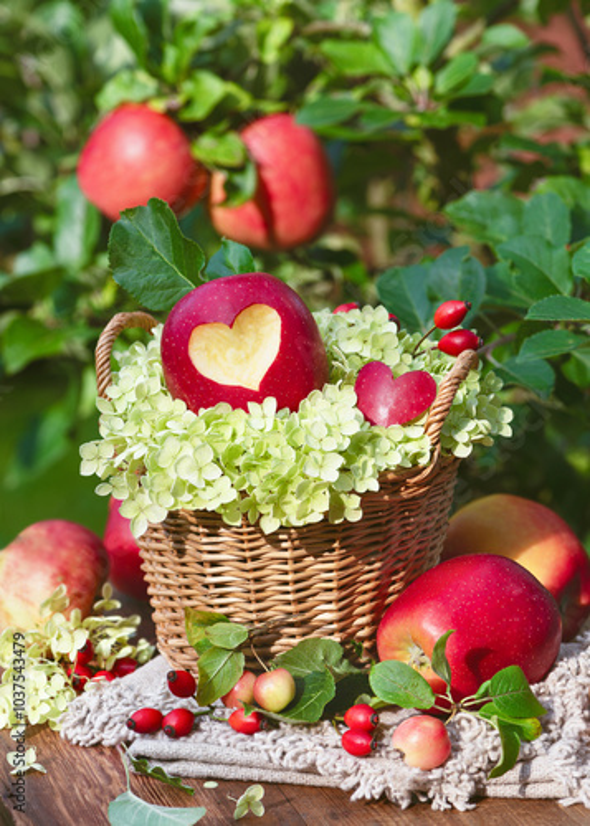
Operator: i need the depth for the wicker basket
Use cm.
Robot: About 63.4 centimeters.
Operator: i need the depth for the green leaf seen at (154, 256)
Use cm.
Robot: About 70.7 centimeters.
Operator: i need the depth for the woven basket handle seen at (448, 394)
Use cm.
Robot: About 61.6 centimeters.
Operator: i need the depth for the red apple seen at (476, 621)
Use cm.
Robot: About 63.0 centimeters.
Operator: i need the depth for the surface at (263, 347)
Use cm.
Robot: About 63.8 centimeters.
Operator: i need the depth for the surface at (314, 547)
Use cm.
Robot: About 63.3 centimeters.
